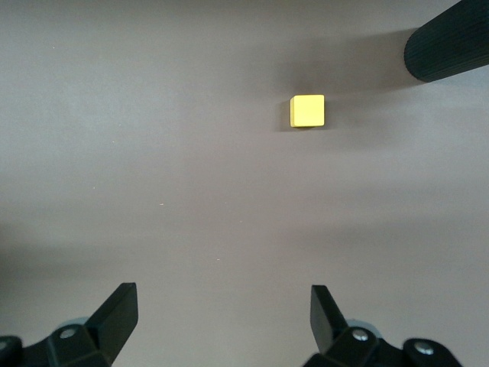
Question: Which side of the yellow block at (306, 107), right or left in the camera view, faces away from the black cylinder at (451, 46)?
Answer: left

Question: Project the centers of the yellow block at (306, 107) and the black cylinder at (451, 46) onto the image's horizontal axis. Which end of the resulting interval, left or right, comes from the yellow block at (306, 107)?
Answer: left

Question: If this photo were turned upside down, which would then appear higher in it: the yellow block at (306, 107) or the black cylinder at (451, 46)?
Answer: the yellow block

